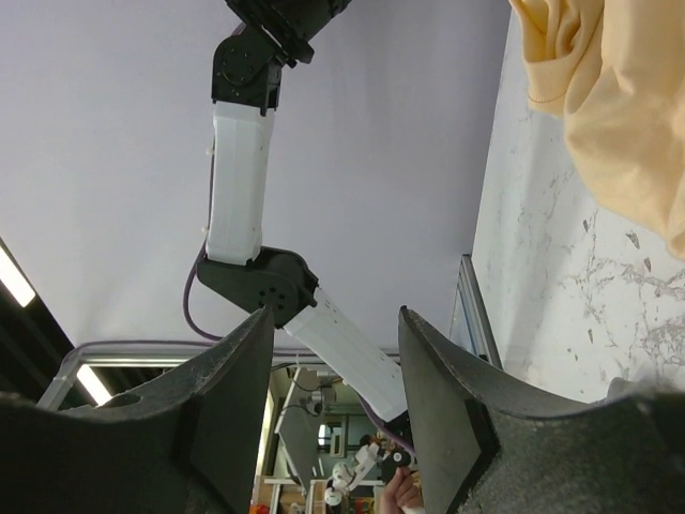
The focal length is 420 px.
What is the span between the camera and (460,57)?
0.569 meters

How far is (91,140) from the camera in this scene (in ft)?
2.192

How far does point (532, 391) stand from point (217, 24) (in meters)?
0.619

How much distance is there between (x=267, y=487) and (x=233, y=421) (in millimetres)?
3414

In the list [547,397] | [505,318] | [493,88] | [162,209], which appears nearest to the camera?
[547,397]

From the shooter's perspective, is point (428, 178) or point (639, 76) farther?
point (428, 178)

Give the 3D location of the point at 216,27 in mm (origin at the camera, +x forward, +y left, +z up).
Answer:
(558, 166, 310)

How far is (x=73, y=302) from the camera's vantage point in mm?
914

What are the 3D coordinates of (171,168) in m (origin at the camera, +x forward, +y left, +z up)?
(0.693, 0.280, 0.148)

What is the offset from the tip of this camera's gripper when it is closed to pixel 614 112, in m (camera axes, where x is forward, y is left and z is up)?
(0.042, -0.129, 0.088)

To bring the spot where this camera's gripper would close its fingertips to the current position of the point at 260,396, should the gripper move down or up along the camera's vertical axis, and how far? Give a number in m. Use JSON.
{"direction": "down", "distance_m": 0.019}

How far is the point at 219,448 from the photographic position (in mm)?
82

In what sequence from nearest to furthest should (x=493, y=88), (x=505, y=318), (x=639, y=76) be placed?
1. (x=639, y=76)
2. (x=505, y=318)
3. (x=493, y=88)

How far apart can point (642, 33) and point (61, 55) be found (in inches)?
27.40

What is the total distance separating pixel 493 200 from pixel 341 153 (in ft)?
0.805

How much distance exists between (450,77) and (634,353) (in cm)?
45.1

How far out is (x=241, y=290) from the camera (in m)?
0.490

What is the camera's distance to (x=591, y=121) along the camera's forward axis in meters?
0.199

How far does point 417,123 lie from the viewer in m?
0.632

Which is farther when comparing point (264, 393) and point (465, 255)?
point (465, 255)

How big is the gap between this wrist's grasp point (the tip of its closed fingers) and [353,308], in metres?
0.752

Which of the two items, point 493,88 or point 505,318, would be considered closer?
point 505,318

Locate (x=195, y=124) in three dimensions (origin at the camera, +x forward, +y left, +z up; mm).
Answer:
(644, 224, 206)

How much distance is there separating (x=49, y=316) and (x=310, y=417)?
1.768 m

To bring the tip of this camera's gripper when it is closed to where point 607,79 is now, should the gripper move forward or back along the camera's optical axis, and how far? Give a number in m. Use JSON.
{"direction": "forward", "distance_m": 0.043}

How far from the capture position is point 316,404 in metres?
1.123

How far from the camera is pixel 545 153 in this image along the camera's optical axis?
401mm
